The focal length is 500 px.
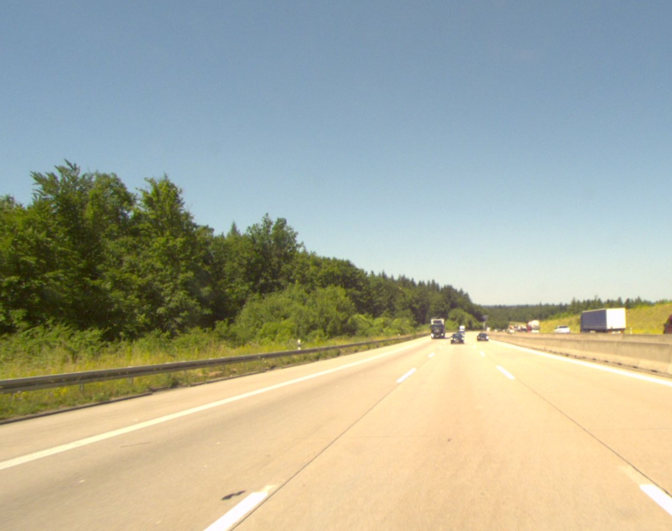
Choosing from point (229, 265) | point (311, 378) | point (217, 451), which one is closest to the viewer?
point (217, 451)

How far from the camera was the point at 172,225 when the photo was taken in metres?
56.9

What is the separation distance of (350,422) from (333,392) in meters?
5.42

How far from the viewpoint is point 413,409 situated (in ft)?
35.4

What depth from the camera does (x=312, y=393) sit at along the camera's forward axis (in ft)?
48.5

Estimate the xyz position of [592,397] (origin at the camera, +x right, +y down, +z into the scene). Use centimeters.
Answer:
(603, 303, 1058)

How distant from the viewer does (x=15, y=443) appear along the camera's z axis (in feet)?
32.1

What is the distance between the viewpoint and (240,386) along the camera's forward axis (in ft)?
59.8

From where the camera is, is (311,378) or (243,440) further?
(311,378)

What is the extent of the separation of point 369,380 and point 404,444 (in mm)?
11017

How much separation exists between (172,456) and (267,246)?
7138cm

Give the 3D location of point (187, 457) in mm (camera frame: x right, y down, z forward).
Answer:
(-2024, 2767, 7589)

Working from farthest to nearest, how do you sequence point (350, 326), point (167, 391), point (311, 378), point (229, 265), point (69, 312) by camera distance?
point (229, 265) > point (350, 326) > point (69, 312) > point (311, 378) > point (167, 391)

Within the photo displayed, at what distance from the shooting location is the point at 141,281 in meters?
46.9

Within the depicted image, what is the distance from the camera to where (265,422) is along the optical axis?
10.2 meters

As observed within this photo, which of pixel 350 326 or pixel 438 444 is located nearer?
pixel 438 444

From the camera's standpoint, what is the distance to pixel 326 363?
29.9 metres

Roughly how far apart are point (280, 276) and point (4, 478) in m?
72.2

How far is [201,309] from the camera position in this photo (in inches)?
2126

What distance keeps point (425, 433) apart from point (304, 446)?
1.94 m

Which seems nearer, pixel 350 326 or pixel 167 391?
pixel 167 391

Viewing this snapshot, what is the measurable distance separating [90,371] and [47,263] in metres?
28.4

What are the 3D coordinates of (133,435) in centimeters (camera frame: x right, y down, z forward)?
(-346, 309, 976)
